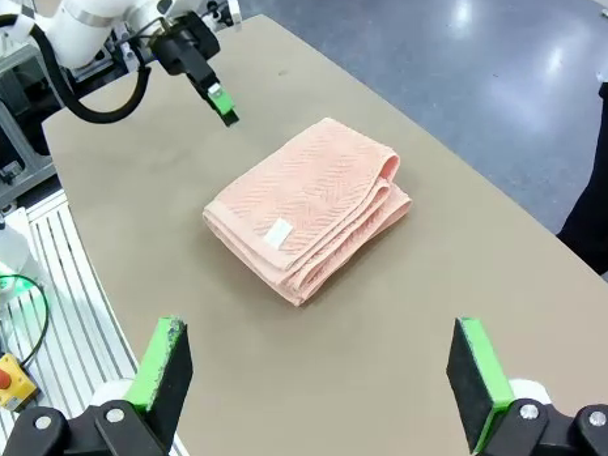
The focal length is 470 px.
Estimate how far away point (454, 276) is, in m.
0.63
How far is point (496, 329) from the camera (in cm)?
57.1
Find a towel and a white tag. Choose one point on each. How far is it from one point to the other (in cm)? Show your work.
Towel: pixel (297, 216), depth ≈ 63.6 cm
White tag: pixel (276, 233), depth ≈ 62.1 cm
Gap across the image ≈ 3.5 cm
Depth gap = 63.6 - 62.1 = 1.5 cm
Total distance = sqrt(gap across the image^2 + depth gap^2) = sqrt(3.5^2 + 1.5^2) = 3.8 cm
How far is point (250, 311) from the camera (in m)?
0.63
